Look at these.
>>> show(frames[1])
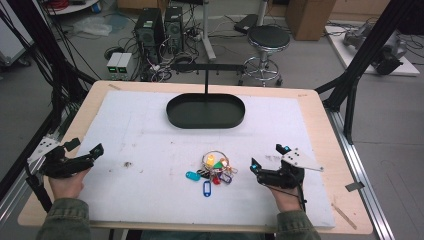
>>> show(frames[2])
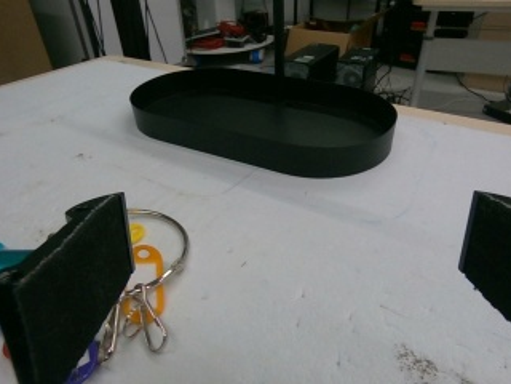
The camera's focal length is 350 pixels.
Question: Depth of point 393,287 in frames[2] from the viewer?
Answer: The camera is 0.202 meters from point 393,287 in frames[2].

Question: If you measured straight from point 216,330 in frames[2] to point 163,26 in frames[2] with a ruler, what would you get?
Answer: About 2.372 meters, straight-line.

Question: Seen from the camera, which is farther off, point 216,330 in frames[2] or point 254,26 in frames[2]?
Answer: That's point 254,26 in frames[2].

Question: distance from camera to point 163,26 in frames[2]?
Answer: Depth: 2.196 meters.

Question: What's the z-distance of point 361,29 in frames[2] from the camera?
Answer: 2.465 meters from the camera.

